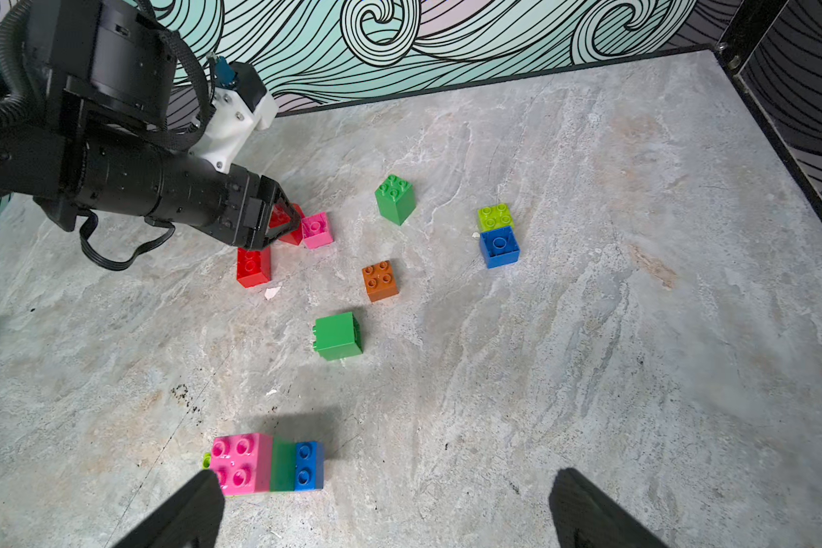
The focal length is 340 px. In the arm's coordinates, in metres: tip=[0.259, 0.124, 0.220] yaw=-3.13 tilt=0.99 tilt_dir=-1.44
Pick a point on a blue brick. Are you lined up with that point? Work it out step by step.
Blue brick: pixel (501, 247)
Where the gripper would land, going straight down: (426, 497)
Error right in the image ≈ 0.093 m
Error up in the image ≈ 0.216 m
Image right, in the arm's axes = (cos(yaw), sin(yaw)) = (cos(-3.13), sin(-3.13)) = (-1.000, -0.012)
Image up, in the arm's axes = (-sin(yaw), cos(yaw)) = (0.012, -1.000)
Move = error right × image right + error up × image up = 0.093 × (-1.000, -0.012) + 0.216 × (0.012, -1.000) = (-0.090, -0.217) m
Target = tip + move = (0.259, 0.124) + (-0.090, -0.217) = (0.169, -0.093) m
Distance to move = √((-0.090)² + (-0.217)²) = 0.235 m
Lined up (within 0.02 m)? 0.235 ≥ 0.02, so no
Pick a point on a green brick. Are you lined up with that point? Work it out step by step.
Green brick: pixel (338, 335)
Where the gripper would land, going straight down: (426, 497)
Error right in the image ≈ -0.077 m
Error up in the image ≈ 0.128 m
Image right, in the arm's axes = (cos(yaw), sin(yaw)) = (cos(-3.13), sin(-3.13)) = (-1.000, -0.012)
Image up, in the arm's axes = (-sin(yaw), cos(yaw)) = (0.012, -1.000)
Move = error right × image right + error up × image up = -0.077 × (-1.000, -0.012) + 0.128 × (0.012, -1.000) = (0.079, -0.127) m
Target = tip + move = (0.259, 0.124) + (0.079, -0.127) = (0.338, -0.003) m
Distance to move = √(0.079² + (-0.127)²) = 0.150 m
Lined up (within 0.02 m)? 0.150 ≥ 0.02, so no
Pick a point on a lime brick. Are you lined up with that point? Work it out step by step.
Lime brick: pixel (495, 217)
Where the gripper would land, going straight down: (426, 497)
Error right in the image ≈ 0.093 m
Error up in the image ≈ 0.255 m
Image right, in the arm's axes = (cos(yaw), sin(yaw)) = (cos(-3.13), sin(-3.13)) = (-1.000, -0.012)
Image up, in the arm's axes = (-sin(yaw), cos(yaw)) = (0.012, -1.000)
Move = error right × image right + error up × image up = 0.093 × (-1.000, -0.012) + 0.255 × (0.012, -1.000) = (-0.090, -0.256) m
Target = tip + move = (0.259, 0.124) + (-0.090, -0.256) = (0.169, -0.132) m
Distance to move = √((-0.090)² + (-0.256)²) = 0.271 m
Lined up (within 0.02 m)? 0.271 ≥ 0.02, so no
